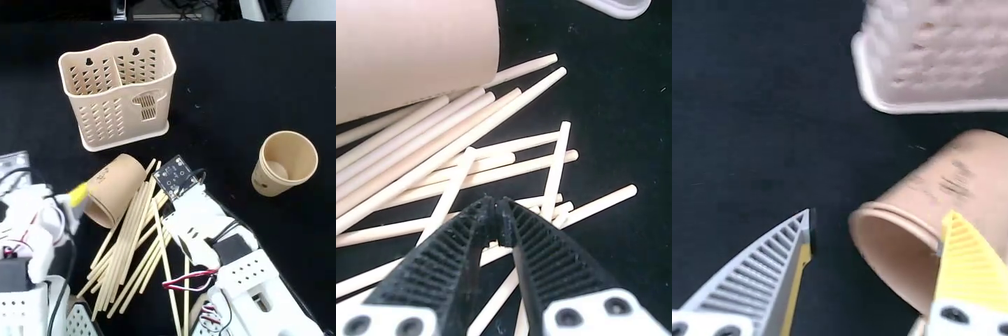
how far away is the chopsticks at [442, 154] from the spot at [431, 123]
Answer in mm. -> Roughly 16 millimeters
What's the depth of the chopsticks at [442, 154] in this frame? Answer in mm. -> Roughly 153 millimeters
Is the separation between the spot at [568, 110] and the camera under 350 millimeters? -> Yes
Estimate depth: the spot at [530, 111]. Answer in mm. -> Roughly 162 millimeters
